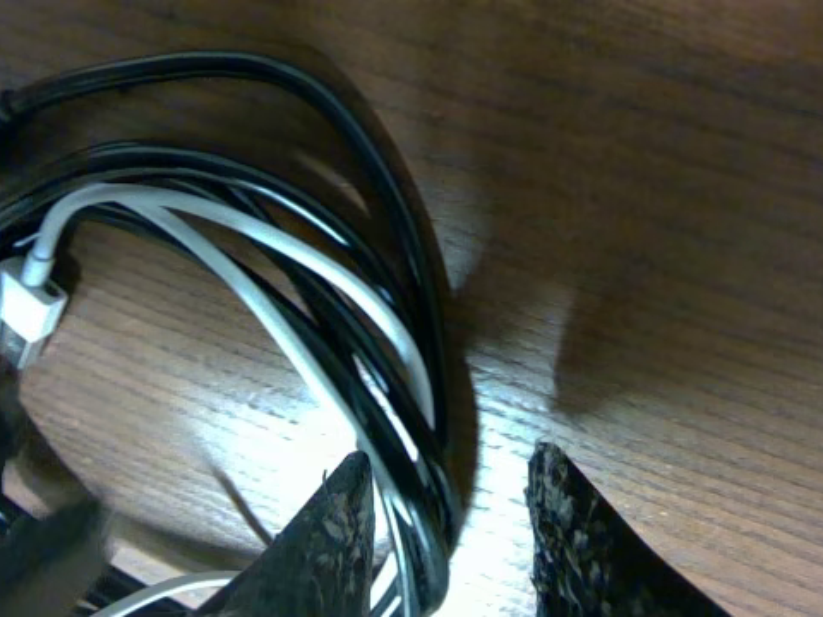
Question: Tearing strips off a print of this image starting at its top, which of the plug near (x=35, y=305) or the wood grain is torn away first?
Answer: The wood grain.

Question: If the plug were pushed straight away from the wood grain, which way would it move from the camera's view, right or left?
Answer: Left.

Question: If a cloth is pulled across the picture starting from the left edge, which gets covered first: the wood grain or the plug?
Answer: The plug.

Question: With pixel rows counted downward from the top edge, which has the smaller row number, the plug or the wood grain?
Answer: The wood grain.

